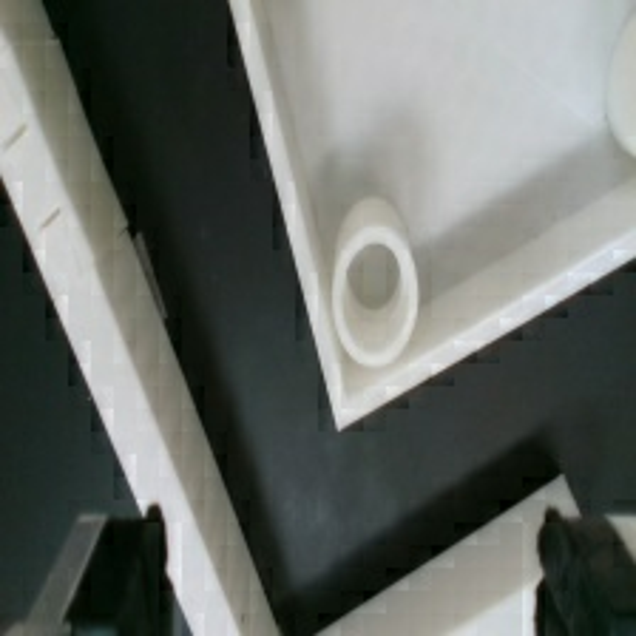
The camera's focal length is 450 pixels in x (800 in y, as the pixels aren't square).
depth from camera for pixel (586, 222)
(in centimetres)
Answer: about 18 cm
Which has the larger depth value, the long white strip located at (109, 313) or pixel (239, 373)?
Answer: pixel (239, 373)
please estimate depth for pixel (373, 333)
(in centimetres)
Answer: about 19 cm
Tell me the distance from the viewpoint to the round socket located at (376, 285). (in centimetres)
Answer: about 20 cm
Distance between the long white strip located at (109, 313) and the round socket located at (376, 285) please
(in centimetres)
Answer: about 11 cm
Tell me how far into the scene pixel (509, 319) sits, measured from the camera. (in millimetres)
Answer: about 174 mm
